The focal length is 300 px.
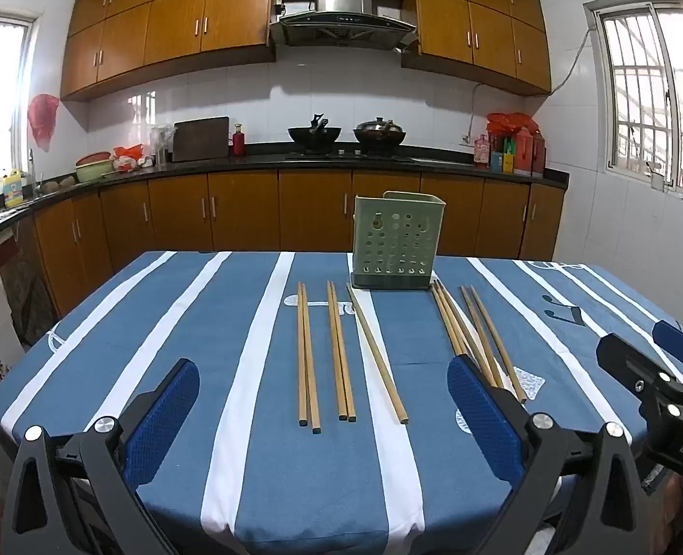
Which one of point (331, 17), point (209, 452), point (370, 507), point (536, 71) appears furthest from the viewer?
point (536, 71)

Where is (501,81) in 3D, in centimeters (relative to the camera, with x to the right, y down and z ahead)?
(120.5, -142.3, 161.9)

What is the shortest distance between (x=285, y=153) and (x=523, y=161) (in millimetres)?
1678

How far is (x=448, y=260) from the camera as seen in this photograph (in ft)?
1.96

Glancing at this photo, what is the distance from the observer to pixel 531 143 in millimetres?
1649

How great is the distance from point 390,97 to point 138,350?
2.12m

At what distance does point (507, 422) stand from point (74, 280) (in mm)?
1800

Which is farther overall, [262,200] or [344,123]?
[344,123]

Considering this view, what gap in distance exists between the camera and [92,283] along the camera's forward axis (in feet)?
4.26

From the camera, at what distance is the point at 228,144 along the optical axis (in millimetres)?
1805

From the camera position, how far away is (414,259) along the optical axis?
45.3 cm

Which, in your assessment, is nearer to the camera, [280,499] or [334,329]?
[280,499]

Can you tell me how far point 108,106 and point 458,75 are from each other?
2.71 metres

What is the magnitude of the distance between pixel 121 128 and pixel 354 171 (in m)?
1.86

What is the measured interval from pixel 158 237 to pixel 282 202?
76.0 cm

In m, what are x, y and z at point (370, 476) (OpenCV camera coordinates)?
(0.024, 0.148, 0.188)

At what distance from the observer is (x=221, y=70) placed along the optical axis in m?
1.60

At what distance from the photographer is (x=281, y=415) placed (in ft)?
0.78

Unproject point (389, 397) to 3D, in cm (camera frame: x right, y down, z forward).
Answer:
(4.6, 11.3, 26.5)

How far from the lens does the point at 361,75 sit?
173.3 cm

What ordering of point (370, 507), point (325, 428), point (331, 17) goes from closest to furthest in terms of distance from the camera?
point (370, 507) < point (325, 428) < point (331, 17)

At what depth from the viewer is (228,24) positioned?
3.874 ft

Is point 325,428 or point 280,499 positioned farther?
point 325,428
